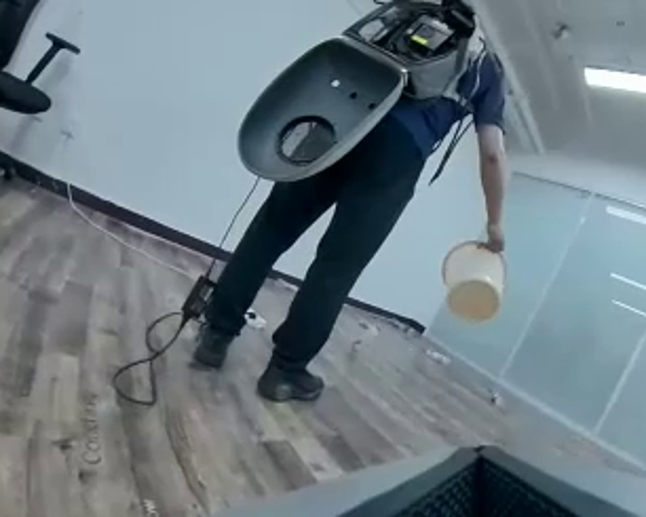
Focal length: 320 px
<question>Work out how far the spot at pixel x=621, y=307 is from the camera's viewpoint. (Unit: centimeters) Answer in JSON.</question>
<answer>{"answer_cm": 200.7}</answer>
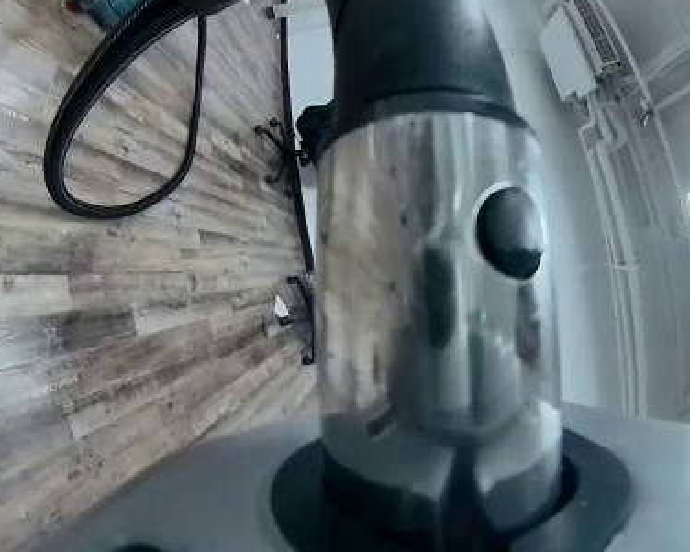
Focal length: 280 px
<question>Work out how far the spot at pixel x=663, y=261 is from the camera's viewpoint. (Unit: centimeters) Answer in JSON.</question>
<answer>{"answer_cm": 147.4}</answer>
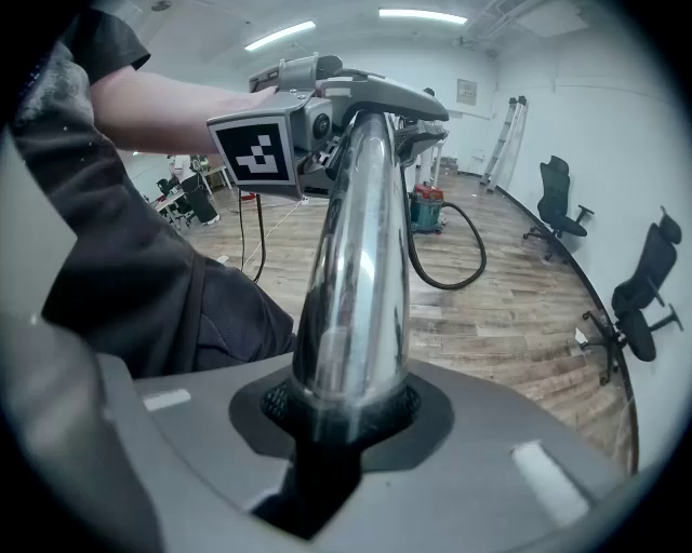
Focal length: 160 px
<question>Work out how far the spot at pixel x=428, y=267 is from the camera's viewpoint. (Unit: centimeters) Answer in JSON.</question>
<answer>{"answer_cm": 122.2}</answer>
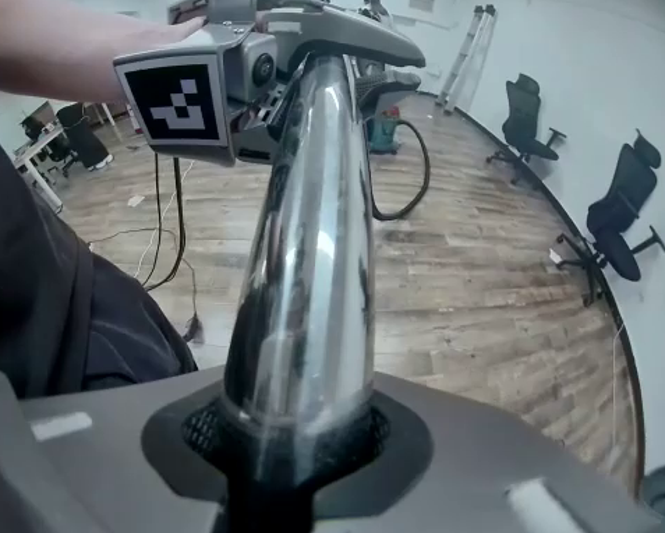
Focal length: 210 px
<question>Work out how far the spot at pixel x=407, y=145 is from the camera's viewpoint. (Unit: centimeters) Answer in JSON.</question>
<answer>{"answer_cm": 200.0}</answer>
